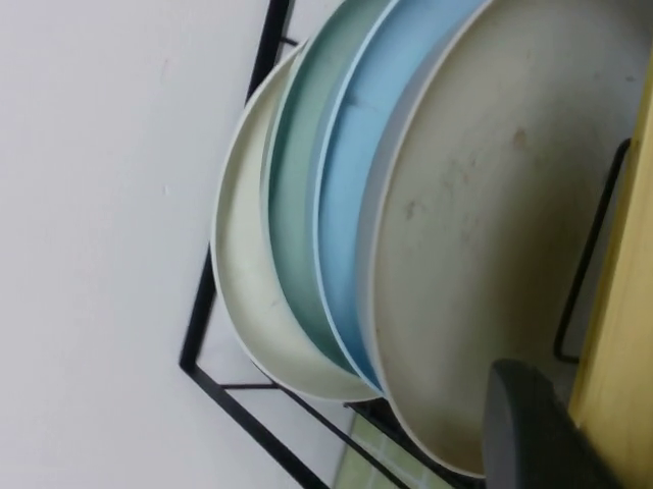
> Measured from the camera, is the point at (311, 61) farther than the point at (209, 309)?
no
> What's the 3D distance the point at (424, 47) to the point at (209, 309)? Round it.
roughly 10 inches
> Tell me the distance from the viewpoint to the point at (162, 340). Round it.
roughly 15 inches
> Give me the depth of the point at (27, 282). Round it.
roughly 13 inches
> Estimate how far from the lens the point at (285, 180) is. Round it.
roughly 8 inches
> Let me check the distance from the point at (162, 340) to the point at (285, 180). Round it.
roughly 8 inches
> Which is nearer to the camera, would you say: the point at (424, 47) or the point at (203, 98)?
the point at (424, 47)
